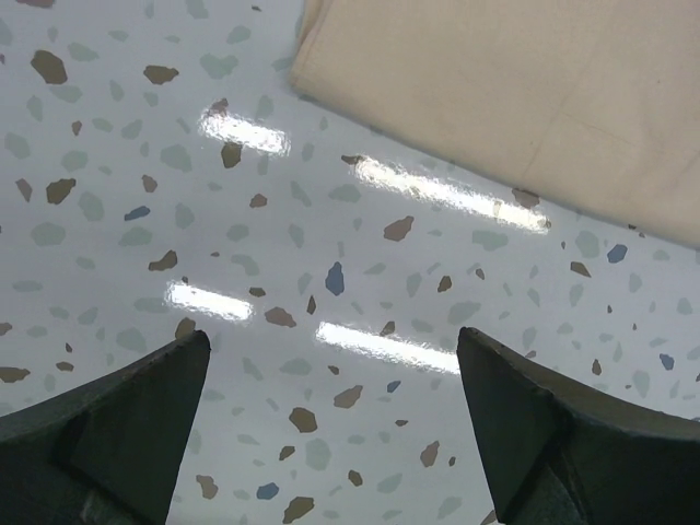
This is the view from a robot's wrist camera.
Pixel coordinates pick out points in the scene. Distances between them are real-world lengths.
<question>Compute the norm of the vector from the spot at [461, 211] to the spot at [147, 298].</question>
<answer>Estimated: 21 cm.</answer>
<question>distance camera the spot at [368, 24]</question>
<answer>26 cm or so.</answer>
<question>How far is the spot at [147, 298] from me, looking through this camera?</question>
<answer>I'd say 27 cm.</answer>
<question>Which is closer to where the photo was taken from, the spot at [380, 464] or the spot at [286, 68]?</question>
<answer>The spot at [286, 68] is closer to the camera.</answer>
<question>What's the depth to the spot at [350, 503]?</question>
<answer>30 cm or so.</answer>
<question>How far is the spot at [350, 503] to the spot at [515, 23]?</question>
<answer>Roughly 34 cm in a straight line.</answer>
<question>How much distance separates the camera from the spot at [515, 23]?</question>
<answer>It's about 27 cm away.</answer>
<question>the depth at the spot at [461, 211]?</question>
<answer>Maybe 28 cm.</answer>
